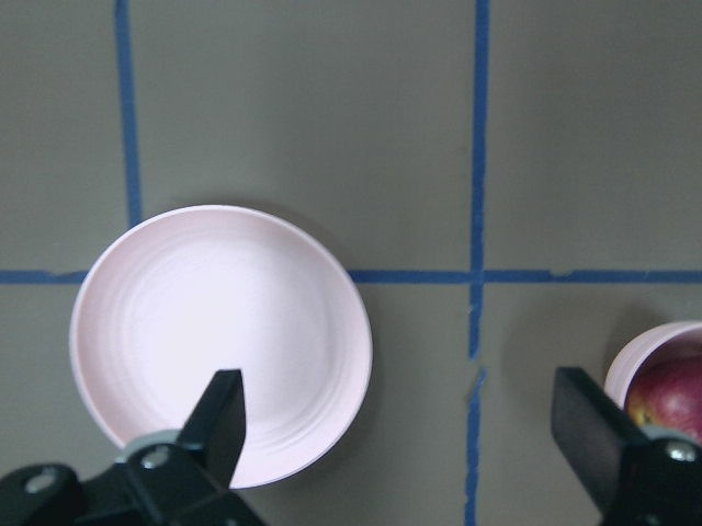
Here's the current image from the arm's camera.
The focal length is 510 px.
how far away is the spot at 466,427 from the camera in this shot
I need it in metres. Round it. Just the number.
0.39

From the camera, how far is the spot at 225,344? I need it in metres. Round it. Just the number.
0.37

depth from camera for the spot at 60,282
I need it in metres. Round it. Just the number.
0.36

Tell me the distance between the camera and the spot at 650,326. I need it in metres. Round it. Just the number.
0.38

